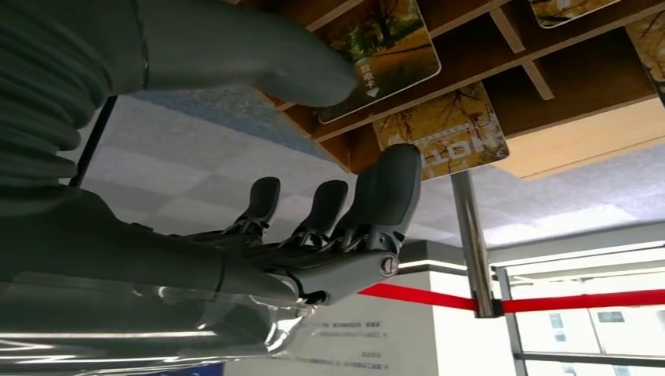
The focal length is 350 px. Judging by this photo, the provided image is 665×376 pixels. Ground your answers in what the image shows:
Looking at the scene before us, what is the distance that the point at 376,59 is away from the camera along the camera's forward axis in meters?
0.187

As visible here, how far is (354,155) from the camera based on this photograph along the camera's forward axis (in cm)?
26.6

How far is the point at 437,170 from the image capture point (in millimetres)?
216
